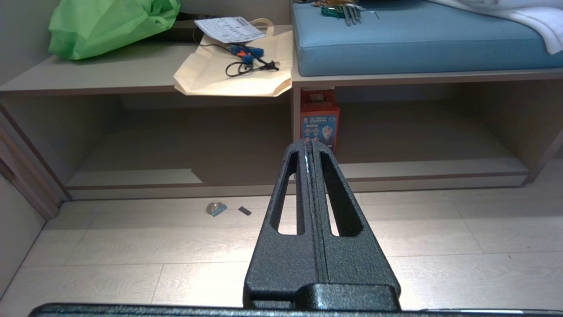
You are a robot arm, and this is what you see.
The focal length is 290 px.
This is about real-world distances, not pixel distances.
### Find the distance between point (x=228, y=274) and point (x=236, y=126).
23.7 inches

### Do you think point (x=126, y=110) or point (x=115, y=252) is closer to the camera?
point (x=115, y=252)

### Is it point (x=246, y=110) or point (x=228, y=274) that's closer to the camera?
point (x=228, y=274)

### Point (x=502, y=71) — depth?
29.3 inches

### Please tell me the depth of point (x=287, y=39) as seen from the camera.
36.9 inches

